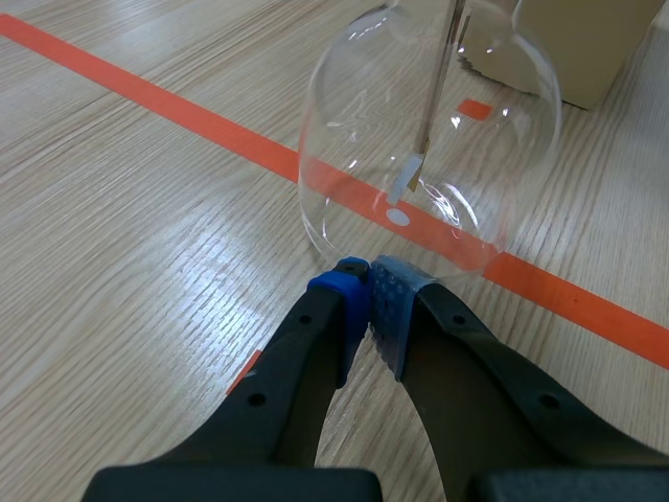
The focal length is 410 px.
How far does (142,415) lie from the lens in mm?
142

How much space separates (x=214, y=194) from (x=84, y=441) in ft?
0.39

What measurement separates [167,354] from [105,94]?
18.0 centimetres

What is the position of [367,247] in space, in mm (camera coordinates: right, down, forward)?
(15, -6, 214)

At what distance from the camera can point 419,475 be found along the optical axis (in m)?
0.14

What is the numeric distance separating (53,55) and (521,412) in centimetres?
33.4

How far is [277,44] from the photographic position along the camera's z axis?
0.29m

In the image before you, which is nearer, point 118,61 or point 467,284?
point 467,284

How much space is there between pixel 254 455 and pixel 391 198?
18.5cm

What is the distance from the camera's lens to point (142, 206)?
197 mm

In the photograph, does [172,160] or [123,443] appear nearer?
[123,443]

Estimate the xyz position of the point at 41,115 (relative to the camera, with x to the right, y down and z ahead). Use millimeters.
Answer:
(-169, -82, 232)

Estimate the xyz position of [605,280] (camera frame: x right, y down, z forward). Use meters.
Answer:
(0.124, 0.010, 0.188)

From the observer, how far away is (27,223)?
0.19 meters

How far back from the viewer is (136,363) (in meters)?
0.15

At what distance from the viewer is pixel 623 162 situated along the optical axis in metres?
0.24

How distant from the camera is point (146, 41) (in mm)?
285

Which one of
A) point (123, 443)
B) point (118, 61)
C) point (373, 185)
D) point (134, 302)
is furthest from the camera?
point (118, 61)

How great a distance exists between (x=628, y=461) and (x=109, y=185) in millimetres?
223

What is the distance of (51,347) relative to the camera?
0.506ft

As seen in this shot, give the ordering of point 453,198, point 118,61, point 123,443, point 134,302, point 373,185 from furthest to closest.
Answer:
1. point 118,61
2. point 373,185
3. point 453,198
4. point 134,302
5. point 123,443

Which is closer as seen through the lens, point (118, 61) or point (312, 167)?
point (312, 167)
